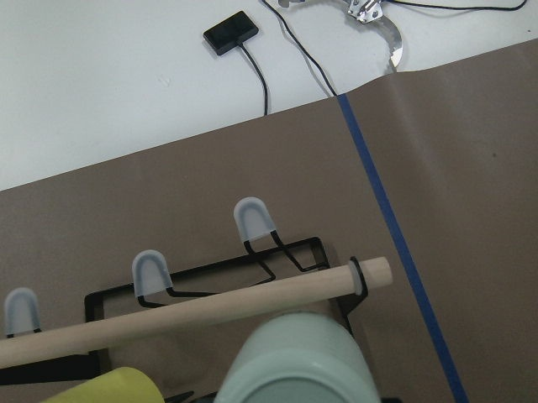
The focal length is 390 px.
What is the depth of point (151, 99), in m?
0.559
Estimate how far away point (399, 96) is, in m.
0.420
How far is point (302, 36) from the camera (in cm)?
57.8
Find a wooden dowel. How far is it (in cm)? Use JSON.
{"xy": [331, 283], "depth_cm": 18.4}
